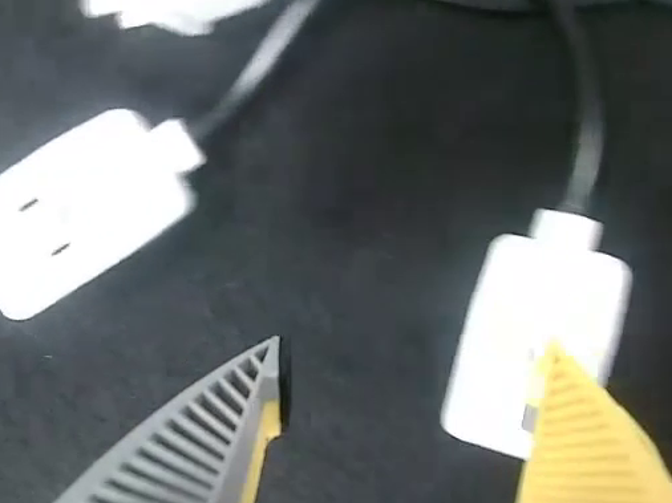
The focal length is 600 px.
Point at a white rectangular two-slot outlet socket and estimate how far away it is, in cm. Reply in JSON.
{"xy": [97, 191], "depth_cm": 13.5}
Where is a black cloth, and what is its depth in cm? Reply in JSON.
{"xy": [404, 141], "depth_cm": 14.6}
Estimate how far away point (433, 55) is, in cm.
14.1
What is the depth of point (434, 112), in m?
0.144
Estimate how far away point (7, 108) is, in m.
0.150
